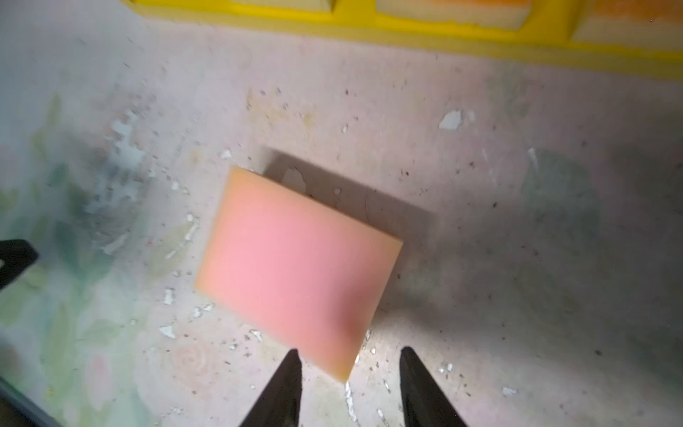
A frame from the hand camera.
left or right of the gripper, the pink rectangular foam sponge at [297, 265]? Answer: Left
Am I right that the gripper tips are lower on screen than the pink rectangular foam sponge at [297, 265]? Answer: Yes
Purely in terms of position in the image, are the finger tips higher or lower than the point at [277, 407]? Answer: Higher
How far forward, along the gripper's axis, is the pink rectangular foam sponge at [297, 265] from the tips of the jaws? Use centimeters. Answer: 3.7cm
